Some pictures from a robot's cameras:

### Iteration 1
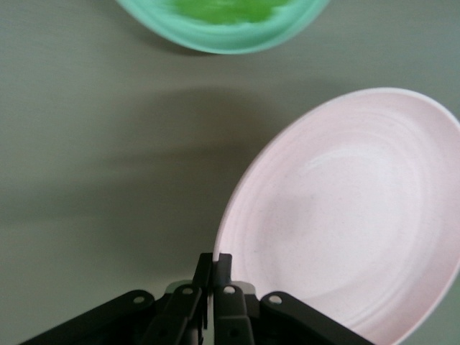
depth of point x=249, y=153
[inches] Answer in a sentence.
It's about 10.9 in away.
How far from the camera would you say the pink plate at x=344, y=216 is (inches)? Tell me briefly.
Around 7.7 in.
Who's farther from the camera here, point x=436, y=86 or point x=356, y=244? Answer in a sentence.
It would be point x=436, y=86.
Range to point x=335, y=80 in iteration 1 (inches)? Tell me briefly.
Depth: 10.8 in.

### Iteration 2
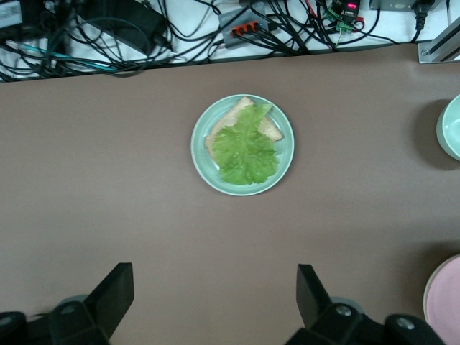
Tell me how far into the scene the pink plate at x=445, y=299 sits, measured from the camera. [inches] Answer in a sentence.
The camera is 19.0 in from the pink plate at x=445, y=299.
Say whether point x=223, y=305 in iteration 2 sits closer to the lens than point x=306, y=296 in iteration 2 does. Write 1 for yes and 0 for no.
0
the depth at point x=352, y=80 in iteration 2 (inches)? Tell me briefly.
Somewhere near 21.3 in.
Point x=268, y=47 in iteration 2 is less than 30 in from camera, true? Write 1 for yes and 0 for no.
1
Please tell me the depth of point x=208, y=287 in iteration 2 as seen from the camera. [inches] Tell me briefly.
Close to 21.6 in.
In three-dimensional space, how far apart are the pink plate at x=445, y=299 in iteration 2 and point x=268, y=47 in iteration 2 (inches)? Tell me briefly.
Straight line: 22.2 in.
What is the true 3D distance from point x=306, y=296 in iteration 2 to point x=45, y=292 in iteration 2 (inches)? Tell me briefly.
~26.0 in
